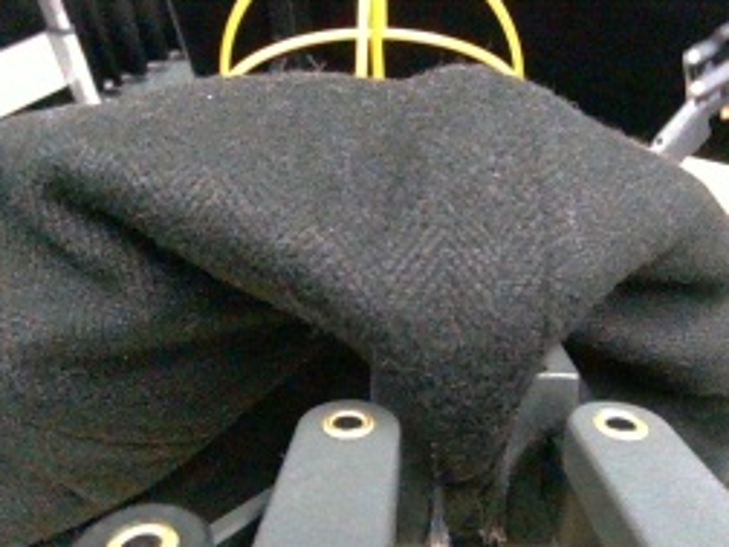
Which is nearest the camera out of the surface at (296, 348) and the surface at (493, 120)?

surface at (493, 120)

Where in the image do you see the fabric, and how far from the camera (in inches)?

(328, 270), 2.9 in

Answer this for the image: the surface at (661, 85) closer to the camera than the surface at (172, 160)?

Nope.

